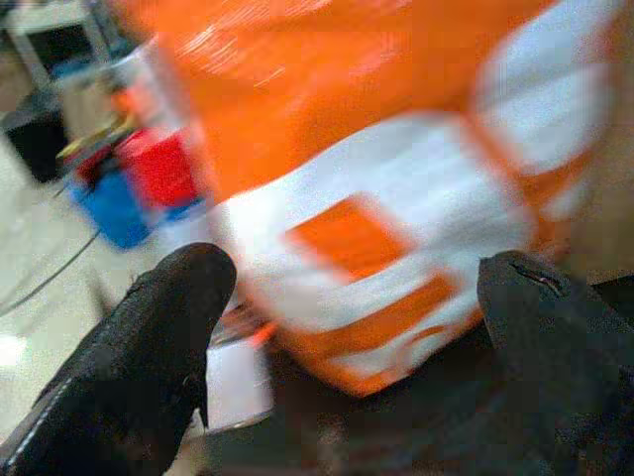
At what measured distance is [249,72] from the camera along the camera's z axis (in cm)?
20.5

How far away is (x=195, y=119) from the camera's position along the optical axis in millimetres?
227

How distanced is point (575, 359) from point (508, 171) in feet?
0.75

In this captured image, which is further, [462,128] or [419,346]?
[419,346]

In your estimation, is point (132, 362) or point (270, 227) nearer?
point (132, 362)

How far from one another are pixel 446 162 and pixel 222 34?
0.477 feet

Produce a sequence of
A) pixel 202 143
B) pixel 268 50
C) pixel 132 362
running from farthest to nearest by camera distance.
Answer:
pixel 202 143
pixel 268 50
pixel 132 362

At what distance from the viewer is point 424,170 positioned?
245 millimetres

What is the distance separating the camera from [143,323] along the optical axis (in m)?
0.07

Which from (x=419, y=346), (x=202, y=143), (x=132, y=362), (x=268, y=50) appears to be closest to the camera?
(x=132, y=362)

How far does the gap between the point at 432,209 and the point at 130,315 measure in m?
0.23

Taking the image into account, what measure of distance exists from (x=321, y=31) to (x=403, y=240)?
0.14 metres

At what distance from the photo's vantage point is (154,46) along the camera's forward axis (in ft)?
0.69

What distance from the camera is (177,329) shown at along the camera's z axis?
2.83 inches

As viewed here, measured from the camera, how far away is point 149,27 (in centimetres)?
20.7

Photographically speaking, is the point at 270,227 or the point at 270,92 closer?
the point at 270,92

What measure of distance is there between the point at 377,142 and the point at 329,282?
0.10 meters

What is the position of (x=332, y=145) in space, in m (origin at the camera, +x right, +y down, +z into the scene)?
(0.007, -0.050, 0.219)

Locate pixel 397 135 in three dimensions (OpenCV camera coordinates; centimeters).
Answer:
(4.3, -5.7, 22.6)

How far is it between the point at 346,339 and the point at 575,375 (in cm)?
25.3

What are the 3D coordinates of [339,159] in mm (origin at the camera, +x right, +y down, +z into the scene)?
(11, -43, 224)

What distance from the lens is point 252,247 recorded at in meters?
0.26

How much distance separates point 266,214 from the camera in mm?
245
